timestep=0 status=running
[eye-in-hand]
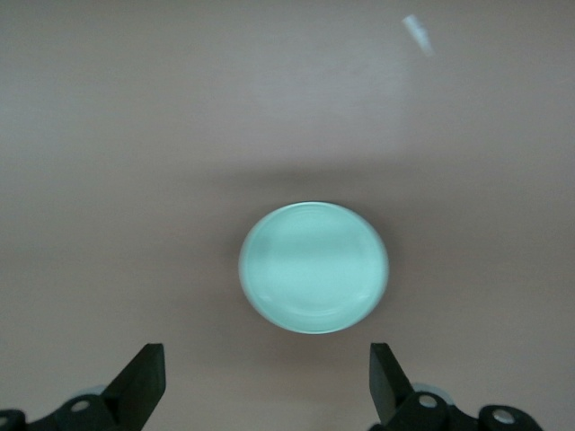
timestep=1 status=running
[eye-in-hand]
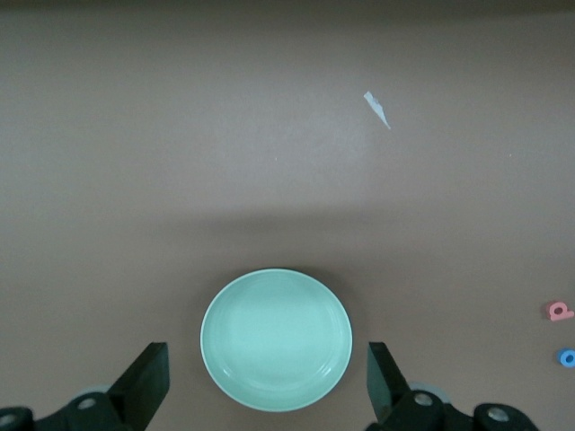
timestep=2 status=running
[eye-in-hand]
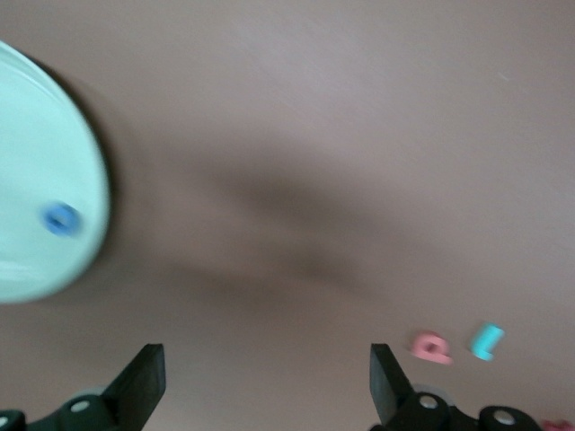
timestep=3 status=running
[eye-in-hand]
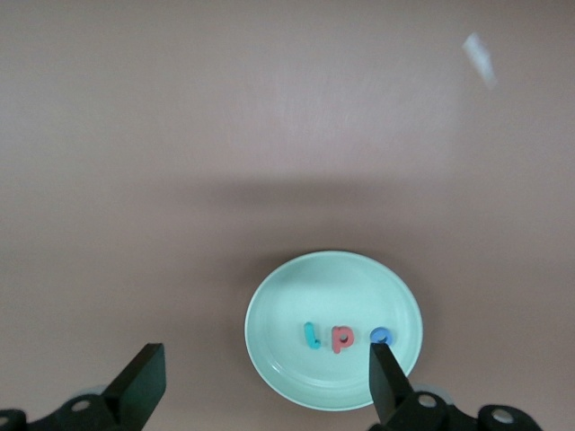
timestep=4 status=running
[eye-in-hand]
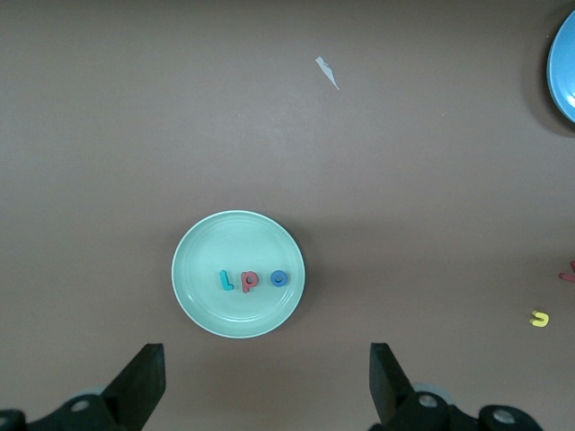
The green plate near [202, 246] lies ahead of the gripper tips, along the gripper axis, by 36.4 centimetres.
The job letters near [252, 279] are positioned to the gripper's left.
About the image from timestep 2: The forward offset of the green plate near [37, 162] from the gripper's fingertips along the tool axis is 10.7 centimetres.
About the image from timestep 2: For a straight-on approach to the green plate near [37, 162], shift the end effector 18.3 centimetres left and 9.7 centimetres up.
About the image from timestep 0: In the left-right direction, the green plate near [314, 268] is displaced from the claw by 4.4 centimetres right.
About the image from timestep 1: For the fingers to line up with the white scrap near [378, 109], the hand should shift 12.0 centimetres right.
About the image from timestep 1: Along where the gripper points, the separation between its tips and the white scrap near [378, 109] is 29.1 centimetres.
